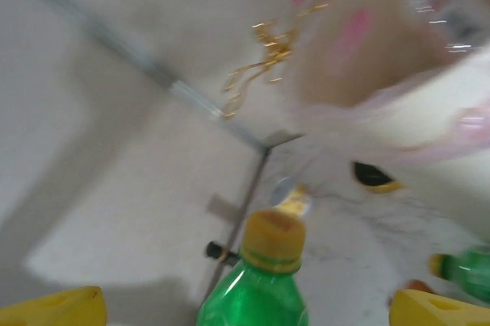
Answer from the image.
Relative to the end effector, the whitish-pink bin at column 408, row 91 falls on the right.
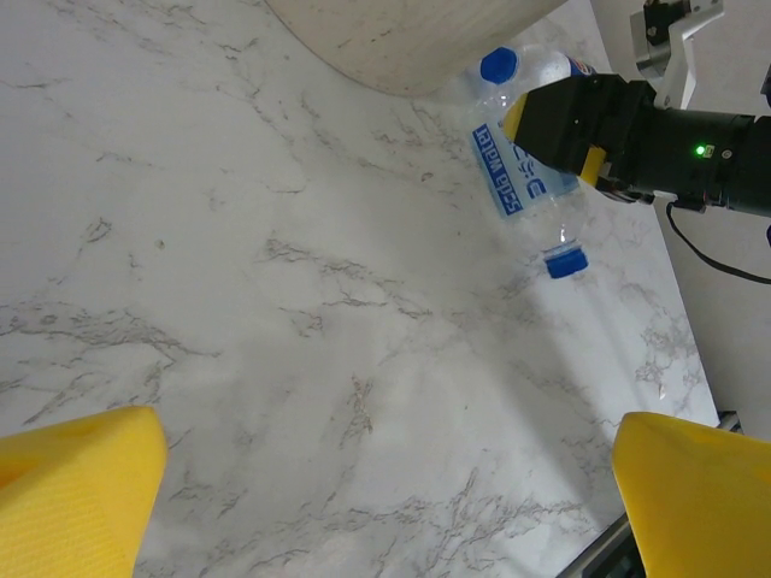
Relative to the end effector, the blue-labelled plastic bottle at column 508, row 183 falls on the right.
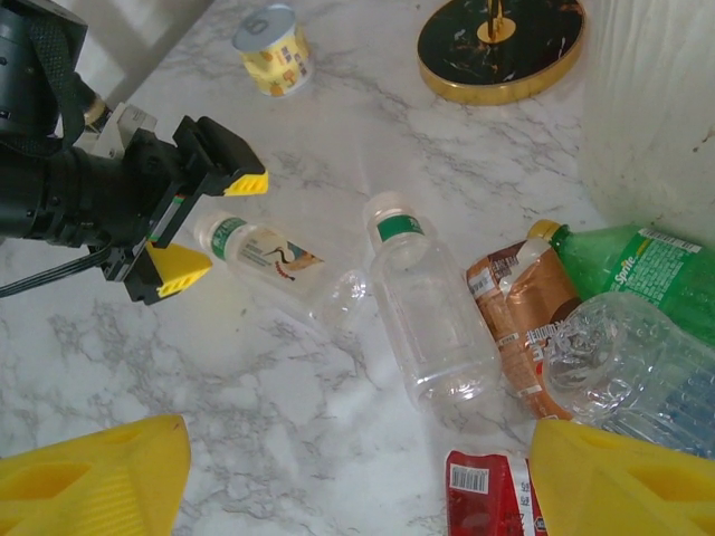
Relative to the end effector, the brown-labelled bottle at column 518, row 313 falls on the right.
